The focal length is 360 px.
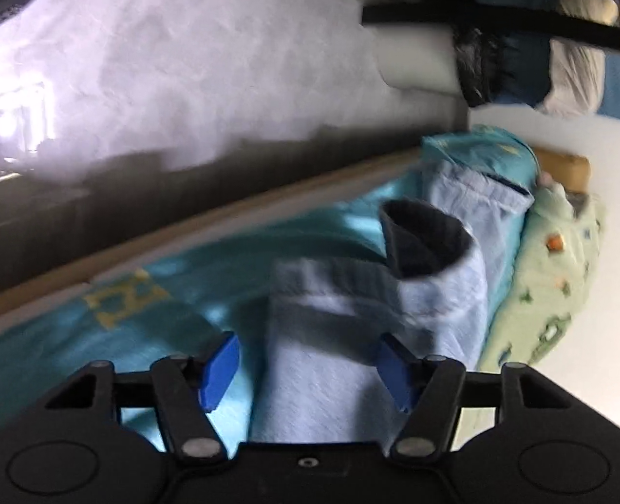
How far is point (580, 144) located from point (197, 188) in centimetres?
122.0

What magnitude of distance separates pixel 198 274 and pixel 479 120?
4.256 feet

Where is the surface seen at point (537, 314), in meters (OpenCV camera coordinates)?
(0.538, 0.147, 0.729)

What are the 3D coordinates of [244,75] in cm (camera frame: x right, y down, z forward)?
(-10.2, -27.6, 51.6)

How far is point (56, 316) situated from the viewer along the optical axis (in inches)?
6.41

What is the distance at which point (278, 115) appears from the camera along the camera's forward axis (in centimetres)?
59.7

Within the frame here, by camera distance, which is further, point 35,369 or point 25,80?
point 25,80

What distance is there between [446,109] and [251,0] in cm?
89.8

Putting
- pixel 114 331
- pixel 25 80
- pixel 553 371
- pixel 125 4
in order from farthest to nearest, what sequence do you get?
pixel 553 371, pixel 125 4, pixel 25 80, pixel 114 331

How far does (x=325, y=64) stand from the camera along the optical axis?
0.643 metres

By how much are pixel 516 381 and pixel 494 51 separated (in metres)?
0.905

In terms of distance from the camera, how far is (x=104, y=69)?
1.167 ft

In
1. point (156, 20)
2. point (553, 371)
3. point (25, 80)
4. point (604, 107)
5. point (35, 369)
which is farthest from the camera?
point (553, 371)

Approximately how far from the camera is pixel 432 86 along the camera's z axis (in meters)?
0.746

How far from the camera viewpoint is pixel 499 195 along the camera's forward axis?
1.039 ft

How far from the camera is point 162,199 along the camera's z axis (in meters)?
0.482

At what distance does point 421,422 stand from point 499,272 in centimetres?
38.1

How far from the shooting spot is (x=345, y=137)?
2.510ft

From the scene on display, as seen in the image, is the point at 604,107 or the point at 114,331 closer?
the point at 114,331

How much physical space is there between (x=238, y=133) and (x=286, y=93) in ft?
0.406

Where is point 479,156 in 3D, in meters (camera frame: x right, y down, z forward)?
(0.313, -0.177, 0.601)

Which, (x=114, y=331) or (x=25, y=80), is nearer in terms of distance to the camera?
(x=114, y=331)

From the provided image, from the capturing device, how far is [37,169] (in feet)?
1.094
